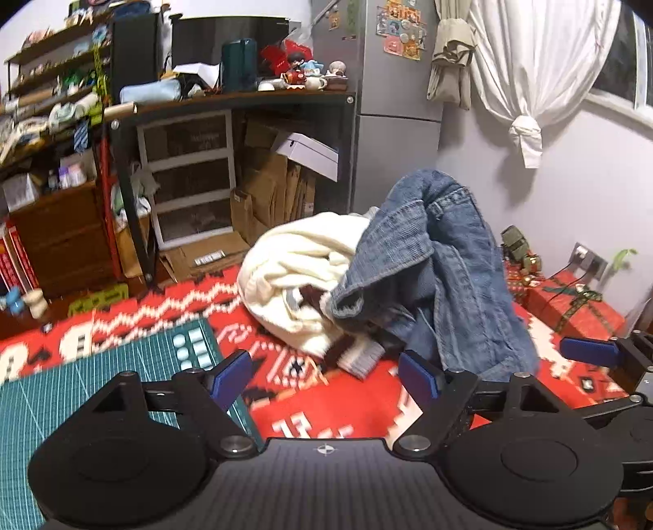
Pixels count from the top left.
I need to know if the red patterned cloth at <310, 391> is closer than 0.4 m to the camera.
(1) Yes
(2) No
1
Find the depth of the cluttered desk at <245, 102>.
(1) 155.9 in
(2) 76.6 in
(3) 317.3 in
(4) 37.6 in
4
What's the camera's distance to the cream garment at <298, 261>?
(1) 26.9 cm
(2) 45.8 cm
1
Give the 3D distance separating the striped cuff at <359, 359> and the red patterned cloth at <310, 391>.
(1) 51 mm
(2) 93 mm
1
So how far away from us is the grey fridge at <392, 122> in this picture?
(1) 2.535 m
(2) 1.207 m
2
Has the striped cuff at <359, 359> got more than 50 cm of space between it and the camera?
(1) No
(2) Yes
1
